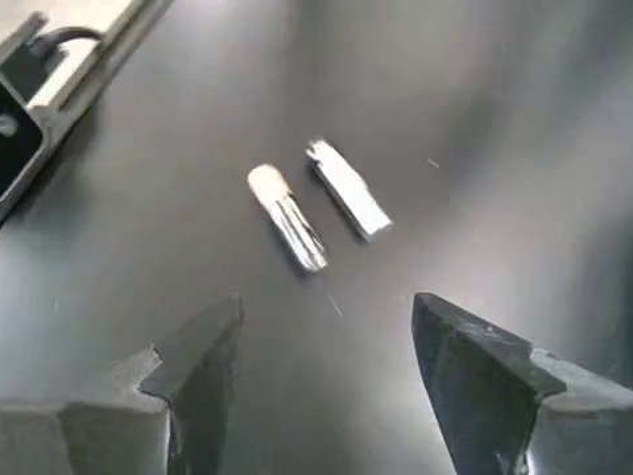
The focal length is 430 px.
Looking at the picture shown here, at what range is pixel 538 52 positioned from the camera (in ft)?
0.82

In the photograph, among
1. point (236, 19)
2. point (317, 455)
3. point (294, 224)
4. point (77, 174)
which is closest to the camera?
point (317, 455)

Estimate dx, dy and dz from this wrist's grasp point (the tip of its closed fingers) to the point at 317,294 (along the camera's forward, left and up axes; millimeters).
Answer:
(69, 2, -4)

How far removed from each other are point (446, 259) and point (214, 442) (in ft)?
0.44

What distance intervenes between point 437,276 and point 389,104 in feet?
0.31

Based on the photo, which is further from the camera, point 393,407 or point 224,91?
point 224,91

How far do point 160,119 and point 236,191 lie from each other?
60mm

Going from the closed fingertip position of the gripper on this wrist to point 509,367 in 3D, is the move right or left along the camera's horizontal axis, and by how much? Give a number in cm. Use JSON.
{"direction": "right", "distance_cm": 2.8}

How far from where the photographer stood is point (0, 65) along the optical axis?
16.9 centimetres

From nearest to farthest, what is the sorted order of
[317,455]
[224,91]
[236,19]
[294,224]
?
[317,455], [294,224], [224,91], [236,19]

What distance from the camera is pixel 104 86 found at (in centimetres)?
22.2

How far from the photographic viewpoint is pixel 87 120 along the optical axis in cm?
21.1

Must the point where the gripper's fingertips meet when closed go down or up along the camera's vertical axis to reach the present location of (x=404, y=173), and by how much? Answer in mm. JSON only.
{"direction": "up", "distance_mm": 50}

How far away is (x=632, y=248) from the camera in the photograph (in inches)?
7.77

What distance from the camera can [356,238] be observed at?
191 millimetres

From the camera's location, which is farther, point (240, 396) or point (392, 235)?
point (392, 235)

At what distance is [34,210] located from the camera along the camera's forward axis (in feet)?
0.61

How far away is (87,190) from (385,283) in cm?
14.2

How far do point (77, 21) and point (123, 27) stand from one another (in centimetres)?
2.9

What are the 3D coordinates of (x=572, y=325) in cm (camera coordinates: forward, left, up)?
(18.0, -10.3, -3.5)

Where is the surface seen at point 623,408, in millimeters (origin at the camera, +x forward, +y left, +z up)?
(49, -34, -19)

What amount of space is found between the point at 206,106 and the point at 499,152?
14.8cm

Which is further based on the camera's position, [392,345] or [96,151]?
[96,151]

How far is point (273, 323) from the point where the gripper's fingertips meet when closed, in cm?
6.7

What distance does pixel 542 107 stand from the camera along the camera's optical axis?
23.1cm

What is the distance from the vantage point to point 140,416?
50 mm

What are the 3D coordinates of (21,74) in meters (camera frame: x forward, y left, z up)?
(0.180, 0.131, 0.072)
